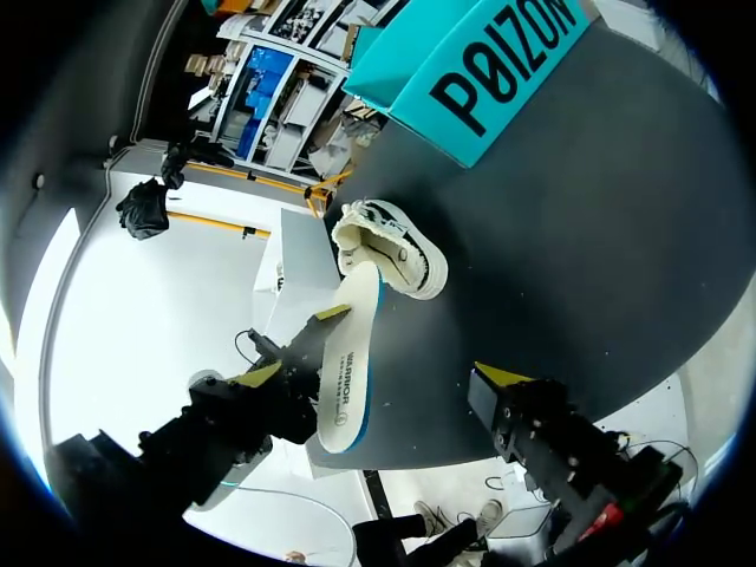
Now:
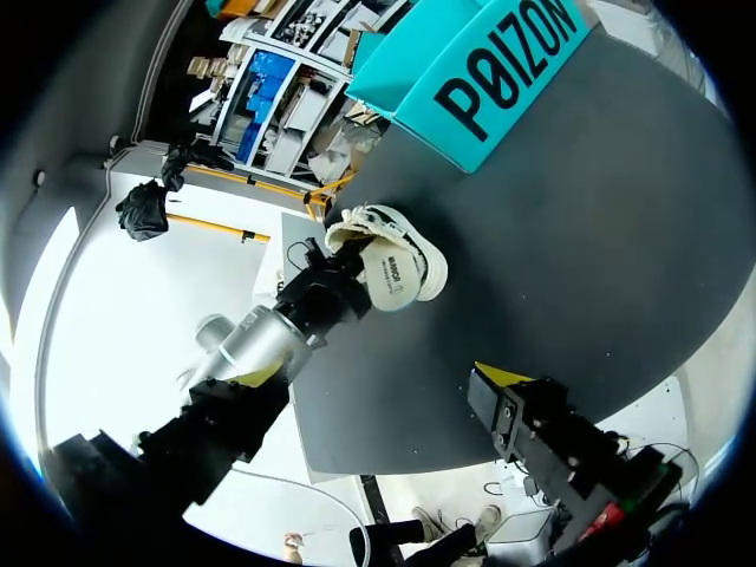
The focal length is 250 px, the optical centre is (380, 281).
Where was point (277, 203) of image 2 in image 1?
[277, 199]
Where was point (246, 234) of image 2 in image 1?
[247, 230]
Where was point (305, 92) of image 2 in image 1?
[304, 87]
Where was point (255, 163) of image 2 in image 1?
[255, 159]
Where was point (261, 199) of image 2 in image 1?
[262, 194]
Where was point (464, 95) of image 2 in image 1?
[461, 89]
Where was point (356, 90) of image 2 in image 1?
[352, 85]
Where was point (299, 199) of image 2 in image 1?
[300, 193]
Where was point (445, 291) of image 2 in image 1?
[446, 290]
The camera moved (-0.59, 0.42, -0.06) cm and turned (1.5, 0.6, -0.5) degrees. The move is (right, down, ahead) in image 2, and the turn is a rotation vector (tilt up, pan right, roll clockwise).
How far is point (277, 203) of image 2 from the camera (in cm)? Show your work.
Match in image 1: (277, 199)
Lens distortion: too large to triangulate
Estimated depth: about 207.9 cm
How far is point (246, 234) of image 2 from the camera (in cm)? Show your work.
Match in image 1: (247, 230)
Lens distortion: too large to triangulate
Estimated depth: about 141.5 cm
